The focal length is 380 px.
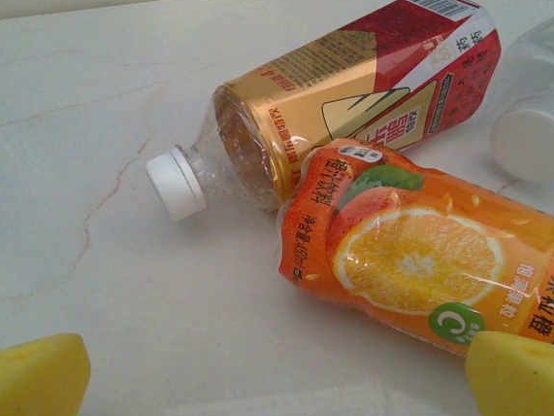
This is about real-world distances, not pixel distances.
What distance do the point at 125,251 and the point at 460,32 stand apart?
195 mm

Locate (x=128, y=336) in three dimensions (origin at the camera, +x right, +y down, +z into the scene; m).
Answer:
(-0.064, 0.056, 0.163)

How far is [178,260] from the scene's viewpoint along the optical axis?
186mm

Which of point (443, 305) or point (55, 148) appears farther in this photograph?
point (55, 148)

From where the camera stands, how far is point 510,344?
3.24 inches

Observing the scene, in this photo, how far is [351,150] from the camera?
0.14 m

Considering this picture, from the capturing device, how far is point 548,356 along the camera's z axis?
3.03 inches

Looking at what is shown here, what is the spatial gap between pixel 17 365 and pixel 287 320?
10.8 centimetres

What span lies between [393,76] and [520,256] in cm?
9.6

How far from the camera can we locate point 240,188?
0.576ft

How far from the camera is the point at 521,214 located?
11.9cm

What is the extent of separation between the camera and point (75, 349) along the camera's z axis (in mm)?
88

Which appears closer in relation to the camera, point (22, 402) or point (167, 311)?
point (22, 402)

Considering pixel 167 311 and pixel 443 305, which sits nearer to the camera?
pixel 443 305

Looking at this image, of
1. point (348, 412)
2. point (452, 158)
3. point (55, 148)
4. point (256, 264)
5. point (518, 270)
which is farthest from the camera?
point (55, 148)

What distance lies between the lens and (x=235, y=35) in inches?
12.80

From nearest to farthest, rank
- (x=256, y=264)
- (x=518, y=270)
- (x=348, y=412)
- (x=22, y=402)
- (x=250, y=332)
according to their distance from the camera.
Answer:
(x=22, y=402) < (x=518, y=270) < (x=348, y=412) < (x=250, y=332) < (x=256, y=264)

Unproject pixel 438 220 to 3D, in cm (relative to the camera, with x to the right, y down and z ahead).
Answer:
(4.9, 0.4, 11.8)

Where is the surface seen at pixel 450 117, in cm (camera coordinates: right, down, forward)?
(9.3, -4.9, 20.6)

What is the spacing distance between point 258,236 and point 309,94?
7.3 cm

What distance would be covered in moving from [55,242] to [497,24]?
1.147 ft

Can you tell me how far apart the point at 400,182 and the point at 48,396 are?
4.39 inches

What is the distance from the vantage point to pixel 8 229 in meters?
0.21
